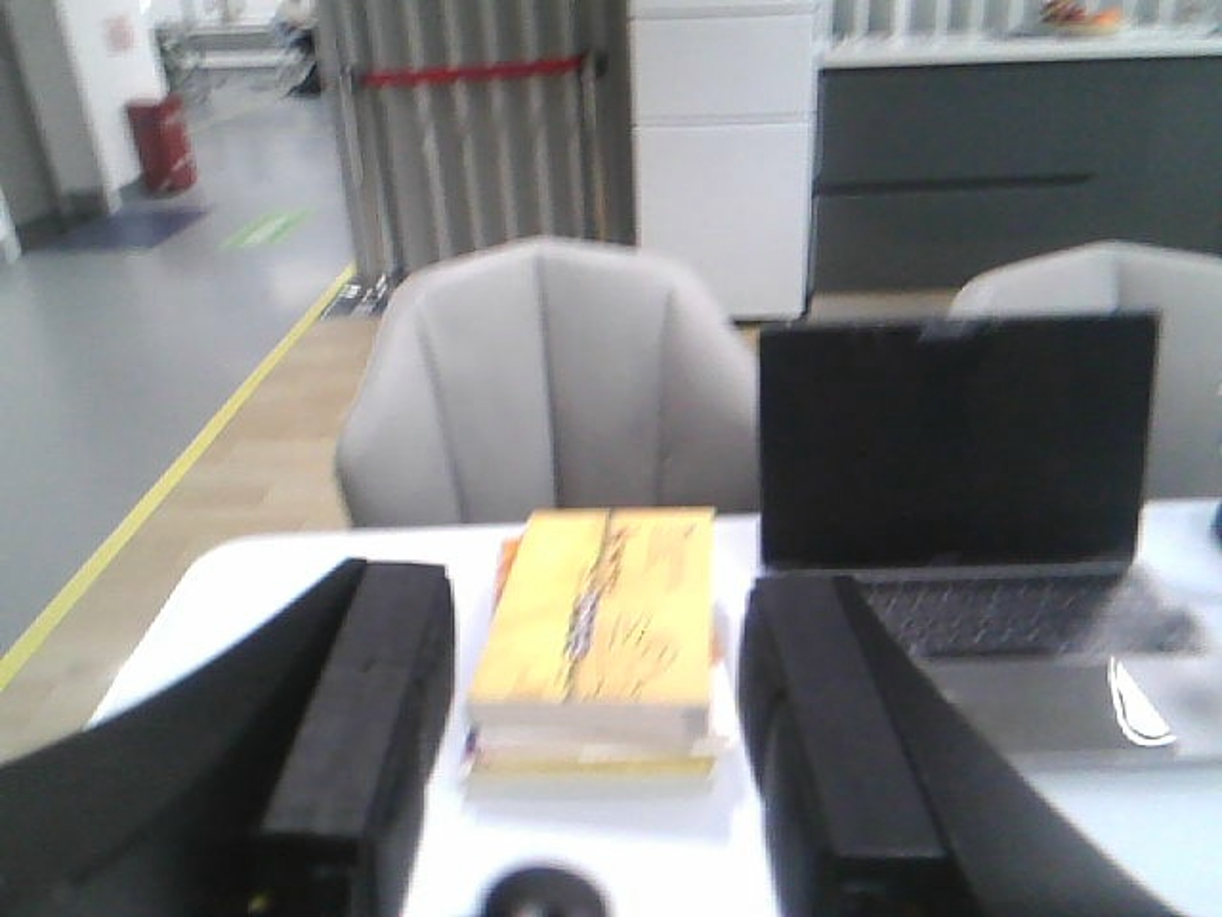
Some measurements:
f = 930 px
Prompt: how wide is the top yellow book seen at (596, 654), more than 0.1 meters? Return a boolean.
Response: true

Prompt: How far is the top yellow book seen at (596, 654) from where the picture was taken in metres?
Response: 0.592 meters

